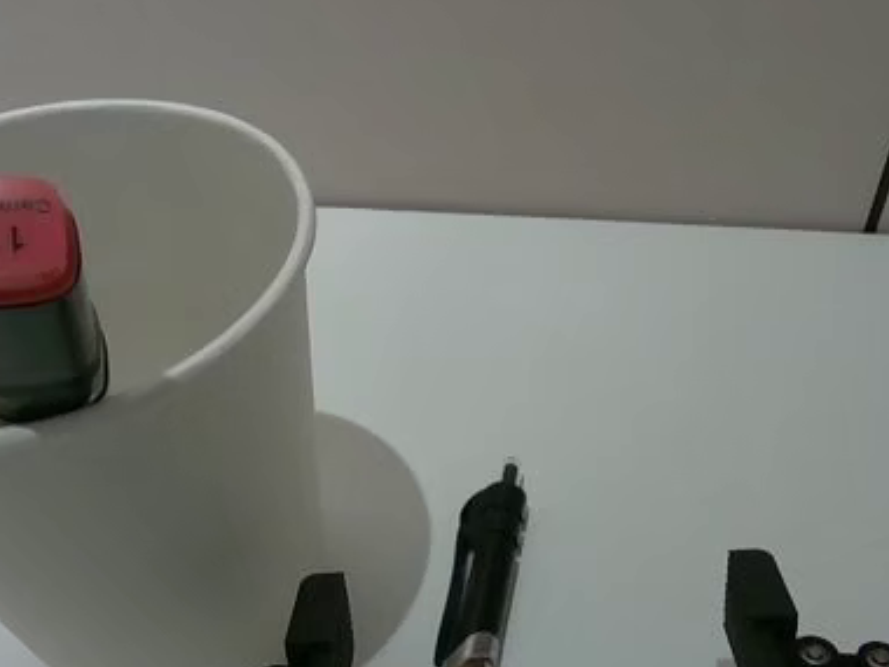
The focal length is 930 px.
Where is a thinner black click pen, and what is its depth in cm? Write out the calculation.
Location: (469, 635)
Edges: (441, 629), (503, 640)
Apparent span = sqrt((503 - 441)^2 + (640 - 629)^2) = 63 px
Actual span: about 1.5 cm
Depth = focal length * actual span / apparent span = 930 * 1.5 / 63 = 22.1 cm
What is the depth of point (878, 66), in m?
0.301
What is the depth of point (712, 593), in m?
0.225
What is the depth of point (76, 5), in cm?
29.6
